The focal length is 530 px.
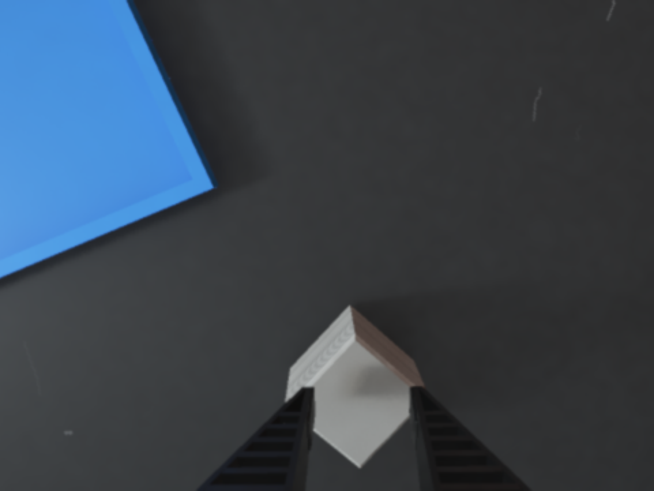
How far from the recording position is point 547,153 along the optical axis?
20.3cm

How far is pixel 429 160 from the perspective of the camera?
0.203 meters

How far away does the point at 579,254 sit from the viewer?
210 millimetres

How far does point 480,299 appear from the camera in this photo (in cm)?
21.4

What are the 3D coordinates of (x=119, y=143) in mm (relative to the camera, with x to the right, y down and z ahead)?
(-76, -37, 199)

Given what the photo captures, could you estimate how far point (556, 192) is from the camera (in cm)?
20.6

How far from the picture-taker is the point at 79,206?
203 mm

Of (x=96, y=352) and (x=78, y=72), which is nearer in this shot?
(x=78, y=72)

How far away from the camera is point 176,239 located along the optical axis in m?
0.209

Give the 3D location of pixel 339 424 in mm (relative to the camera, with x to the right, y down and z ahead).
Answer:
(5, 62, 184)

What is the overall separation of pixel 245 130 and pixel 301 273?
0.194 ft

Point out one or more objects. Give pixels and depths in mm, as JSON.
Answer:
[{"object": "cube", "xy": [356, 386], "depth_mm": 181}]

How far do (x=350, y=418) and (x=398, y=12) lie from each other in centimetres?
14.8

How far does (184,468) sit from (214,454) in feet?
0.046

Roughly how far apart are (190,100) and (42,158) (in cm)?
5.7

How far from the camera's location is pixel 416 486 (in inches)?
8.99
